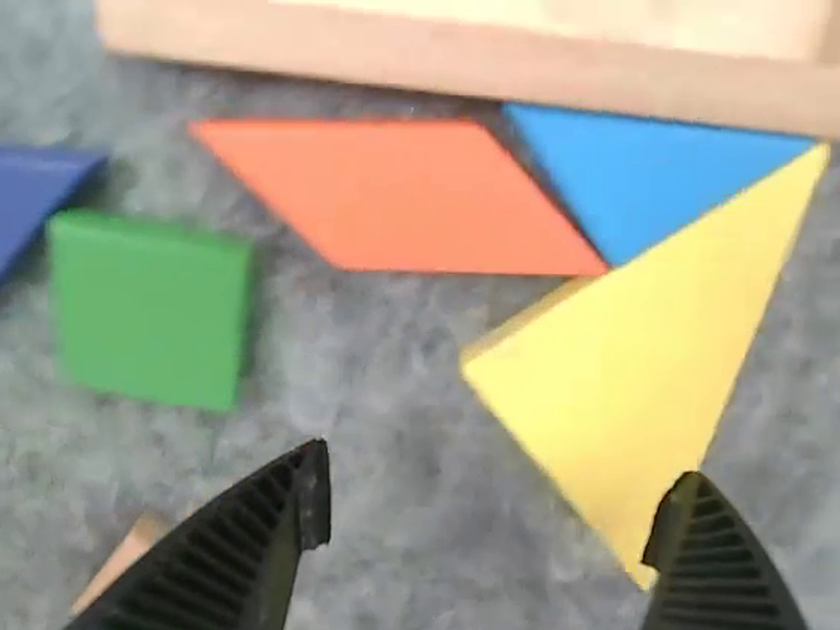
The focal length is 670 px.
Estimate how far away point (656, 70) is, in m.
0.108
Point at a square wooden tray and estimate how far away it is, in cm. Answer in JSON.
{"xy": [483, 61], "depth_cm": 10.9}
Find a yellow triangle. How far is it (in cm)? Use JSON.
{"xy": [647, 373], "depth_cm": 12.8}
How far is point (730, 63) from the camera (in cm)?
10.8
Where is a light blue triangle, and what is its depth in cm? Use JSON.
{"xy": [647, 172], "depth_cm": 11.3}
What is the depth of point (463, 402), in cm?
14.5
